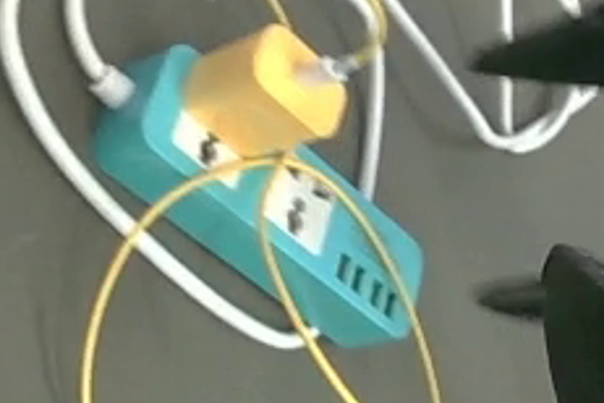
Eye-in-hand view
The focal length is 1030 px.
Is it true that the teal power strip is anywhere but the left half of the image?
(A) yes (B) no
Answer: (B)
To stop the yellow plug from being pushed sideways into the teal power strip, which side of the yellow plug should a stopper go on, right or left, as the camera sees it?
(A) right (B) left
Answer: (B)
